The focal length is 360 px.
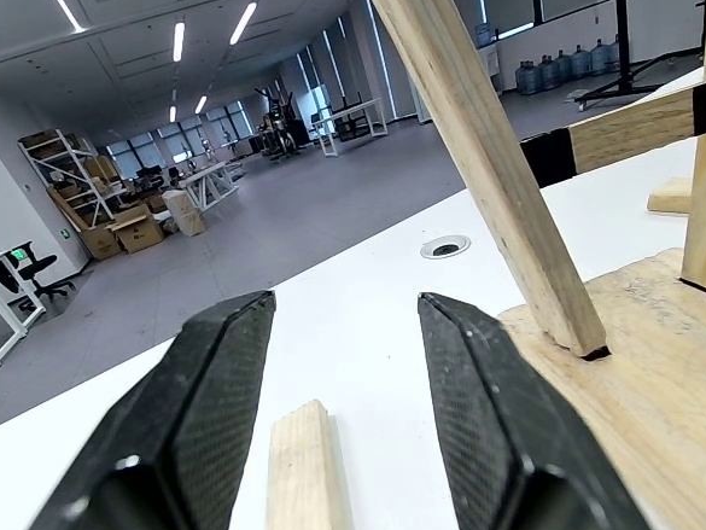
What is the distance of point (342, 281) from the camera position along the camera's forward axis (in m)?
0.441

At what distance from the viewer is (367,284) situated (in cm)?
41.5

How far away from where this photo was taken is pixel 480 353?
2.58 inches

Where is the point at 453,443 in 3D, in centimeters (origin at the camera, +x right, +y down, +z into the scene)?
(2.0, 3.6, 7.1)

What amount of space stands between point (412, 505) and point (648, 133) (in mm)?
222

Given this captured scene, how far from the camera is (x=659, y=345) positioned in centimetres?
18.9

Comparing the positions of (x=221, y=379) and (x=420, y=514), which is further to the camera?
(x=420, y=514)

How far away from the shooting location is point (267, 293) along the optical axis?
0.315 feet

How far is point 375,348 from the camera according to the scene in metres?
0.308

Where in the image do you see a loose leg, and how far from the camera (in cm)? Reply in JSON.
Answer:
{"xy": [308, 484], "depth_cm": 18.9}

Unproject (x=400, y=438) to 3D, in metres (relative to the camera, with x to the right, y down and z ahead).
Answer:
(0.029, 0.108, 0.221)

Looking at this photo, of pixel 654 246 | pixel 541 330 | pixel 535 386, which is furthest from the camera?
pixel 654 246

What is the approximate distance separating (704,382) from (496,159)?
0.140 metres

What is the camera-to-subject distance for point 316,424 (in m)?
0.224

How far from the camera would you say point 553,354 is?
0.208 m

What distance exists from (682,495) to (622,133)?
0.522 ft

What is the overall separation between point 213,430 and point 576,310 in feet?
0.614

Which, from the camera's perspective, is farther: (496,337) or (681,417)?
(681,417)
